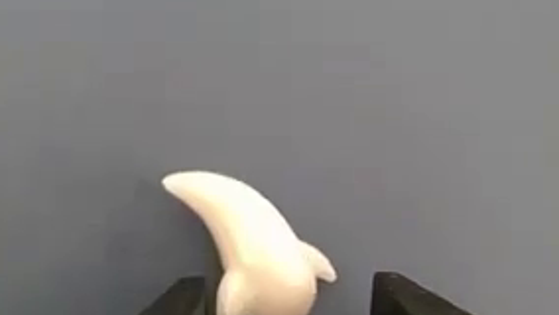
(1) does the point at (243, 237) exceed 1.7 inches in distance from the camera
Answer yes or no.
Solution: Yes
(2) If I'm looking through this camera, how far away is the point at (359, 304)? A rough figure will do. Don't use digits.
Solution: Five inches
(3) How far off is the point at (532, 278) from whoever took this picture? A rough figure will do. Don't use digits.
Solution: Five inches
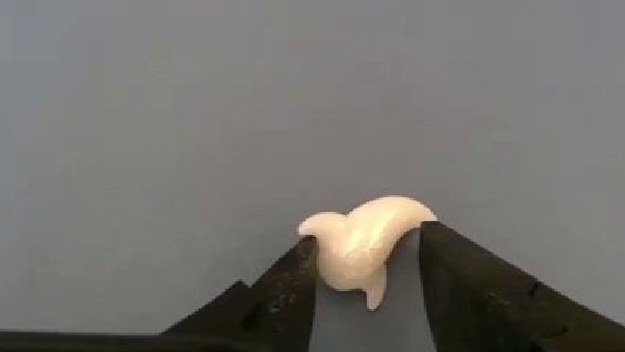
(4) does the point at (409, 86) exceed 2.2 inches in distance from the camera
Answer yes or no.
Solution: Yes
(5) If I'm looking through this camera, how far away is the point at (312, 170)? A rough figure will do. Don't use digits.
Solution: Five inches
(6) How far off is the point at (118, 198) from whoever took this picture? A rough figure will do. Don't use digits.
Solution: Four inches
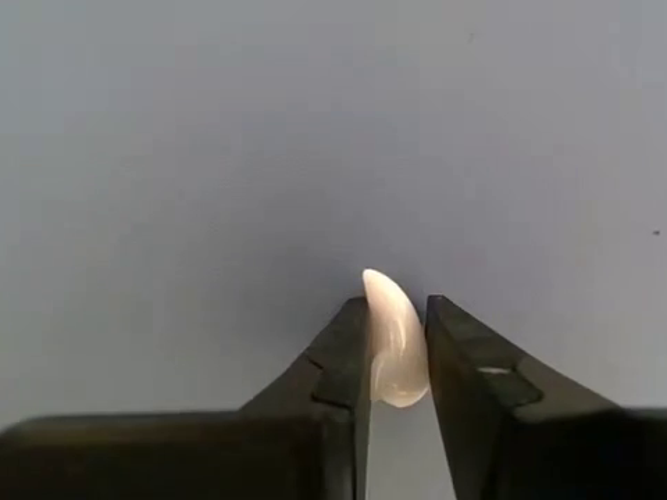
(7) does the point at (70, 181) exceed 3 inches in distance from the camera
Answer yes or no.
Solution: Yes
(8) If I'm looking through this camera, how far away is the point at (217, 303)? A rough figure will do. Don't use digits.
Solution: Four inches
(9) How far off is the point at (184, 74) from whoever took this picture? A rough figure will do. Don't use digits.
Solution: Four inches
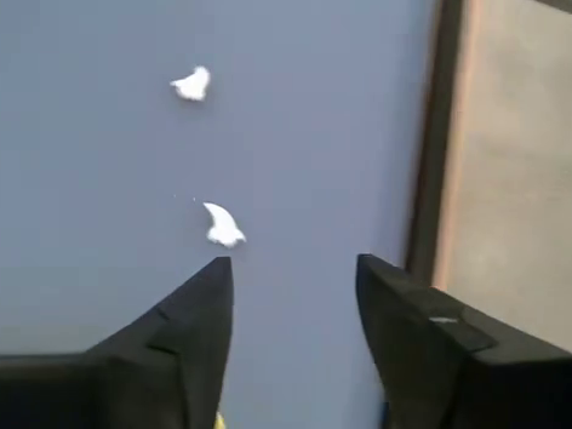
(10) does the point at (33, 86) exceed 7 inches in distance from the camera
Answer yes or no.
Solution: Yes
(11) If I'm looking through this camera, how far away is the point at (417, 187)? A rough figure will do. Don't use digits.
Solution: Thirteen inches
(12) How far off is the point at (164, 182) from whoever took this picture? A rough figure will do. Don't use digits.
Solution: Eleven inches
